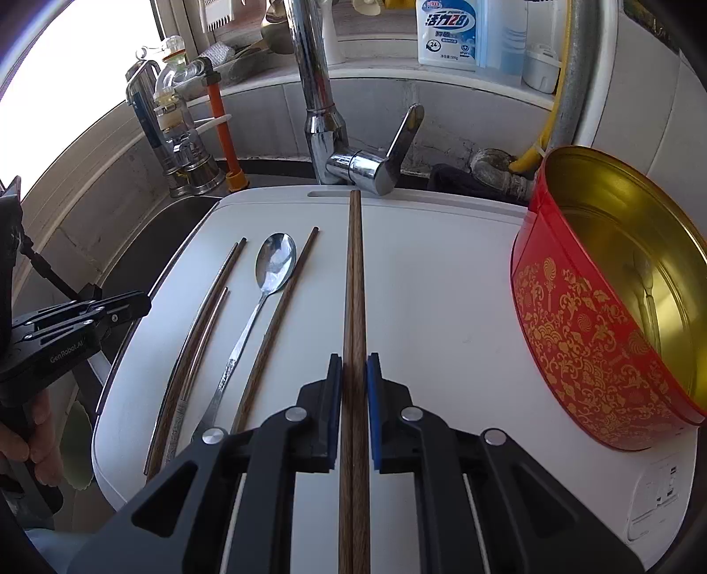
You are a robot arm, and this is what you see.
Depth to the point at (446,408), please. Measure in m. No need to be exact. Number only. Answer: 0.14
How far off is the point at (518,296) from whoever took this picture, in m? No need to be exact. Number only. Answer: 0.17
How long would a straight line from the point at (472,378) to the point at (347,440) be, in m? No need to be exact. Number only. Answer: 0.10
I'm wondering how far the point at (398,172) is from the point at (141,241). Measure in m. No need to be exact. Number only. Answer: 0.46
Tell me the distance from the camera to the point at (141,241). Measure in m. No need to be exact. Number only. Answer: 0.38
